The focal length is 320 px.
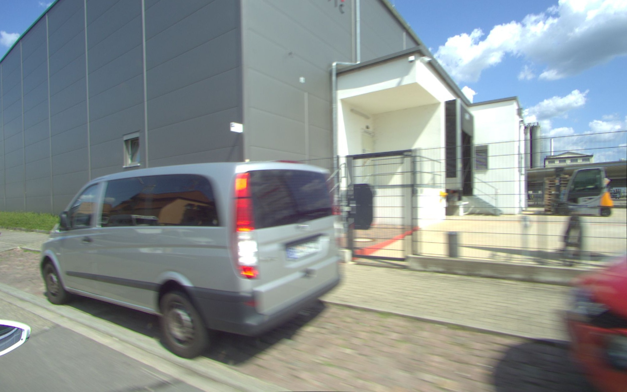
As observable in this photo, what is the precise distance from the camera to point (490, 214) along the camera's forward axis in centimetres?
1614

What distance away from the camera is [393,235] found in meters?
9.23

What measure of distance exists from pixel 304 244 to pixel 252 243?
65 cm

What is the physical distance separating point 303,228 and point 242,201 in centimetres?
84

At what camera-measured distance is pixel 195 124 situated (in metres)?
9.70

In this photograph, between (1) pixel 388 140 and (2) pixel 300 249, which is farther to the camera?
(1) pixel 388 140

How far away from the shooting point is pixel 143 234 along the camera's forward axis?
11.1 ft

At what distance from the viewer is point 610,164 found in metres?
29.3

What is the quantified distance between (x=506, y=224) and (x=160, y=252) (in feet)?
36.7

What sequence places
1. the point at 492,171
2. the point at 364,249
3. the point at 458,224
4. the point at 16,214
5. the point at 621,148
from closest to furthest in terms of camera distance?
the point at 621,148
the point at 364,249
the point at 458,224
the point at 492,171
the point at 16,214

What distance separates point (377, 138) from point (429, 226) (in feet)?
16.1

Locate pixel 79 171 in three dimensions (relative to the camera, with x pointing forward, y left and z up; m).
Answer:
(15.17, 11.10, 1.41)

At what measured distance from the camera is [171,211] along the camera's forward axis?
488 cm

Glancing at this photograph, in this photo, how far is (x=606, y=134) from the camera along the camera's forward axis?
4.41 m

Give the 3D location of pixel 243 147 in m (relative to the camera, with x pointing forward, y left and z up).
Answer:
(8.41, 1.85, 1.38)

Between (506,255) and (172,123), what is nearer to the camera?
(506,255)

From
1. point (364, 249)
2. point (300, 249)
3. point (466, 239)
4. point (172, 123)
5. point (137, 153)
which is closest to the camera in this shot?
point (300, 249)

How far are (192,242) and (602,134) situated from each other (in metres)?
5.47

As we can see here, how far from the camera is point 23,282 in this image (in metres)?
6.39

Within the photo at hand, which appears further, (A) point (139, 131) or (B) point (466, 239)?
(A) point (139, 131)

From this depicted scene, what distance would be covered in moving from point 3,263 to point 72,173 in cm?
885

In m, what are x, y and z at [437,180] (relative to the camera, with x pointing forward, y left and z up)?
(12.83, -4.95, 0.84)

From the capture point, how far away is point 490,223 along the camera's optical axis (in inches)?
454
